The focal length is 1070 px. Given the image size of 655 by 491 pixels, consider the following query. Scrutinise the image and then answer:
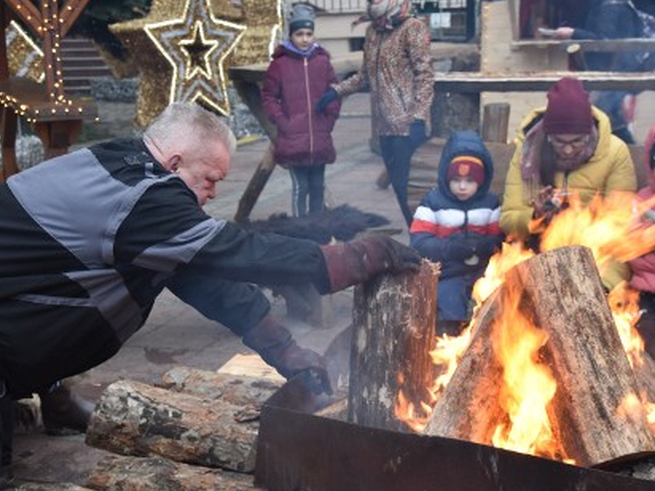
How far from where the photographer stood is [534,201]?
17.8ft

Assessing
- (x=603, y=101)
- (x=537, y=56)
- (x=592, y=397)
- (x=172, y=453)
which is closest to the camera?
(x=592, y=397)

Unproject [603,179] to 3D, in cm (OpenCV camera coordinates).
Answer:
(141, -34, 552)

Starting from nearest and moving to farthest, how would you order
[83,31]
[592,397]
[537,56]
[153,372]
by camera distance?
[592,397], [153,372], [537,56], [83,31]

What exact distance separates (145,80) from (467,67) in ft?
13.8

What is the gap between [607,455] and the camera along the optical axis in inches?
125

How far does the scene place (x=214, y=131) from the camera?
3.65 meters

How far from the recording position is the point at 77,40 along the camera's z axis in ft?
71.0

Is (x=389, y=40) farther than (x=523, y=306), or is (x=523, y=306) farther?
(x=389, y=40)

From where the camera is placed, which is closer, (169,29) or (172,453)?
(172,453)

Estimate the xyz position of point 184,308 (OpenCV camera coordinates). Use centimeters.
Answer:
(-105, 46, 784)

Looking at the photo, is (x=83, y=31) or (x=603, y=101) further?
(x=83, y=31)

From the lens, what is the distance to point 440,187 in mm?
5677

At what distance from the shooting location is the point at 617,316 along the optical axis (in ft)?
13.1

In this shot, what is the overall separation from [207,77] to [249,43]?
8.29 ft

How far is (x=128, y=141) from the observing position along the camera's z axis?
3607mm

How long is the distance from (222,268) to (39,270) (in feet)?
1.97

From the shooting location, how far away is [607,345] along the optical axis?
3.44 metres

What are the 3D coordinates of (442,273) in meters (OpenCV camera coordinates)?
(0.60, 0.14, 5.58)

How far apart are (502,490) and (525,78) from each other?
16.8 feet

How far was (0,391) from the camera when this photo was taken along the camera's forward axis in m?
3.59

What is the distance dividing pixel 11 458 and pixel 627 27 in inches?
301

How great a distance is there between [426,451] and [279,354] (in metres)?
0.98
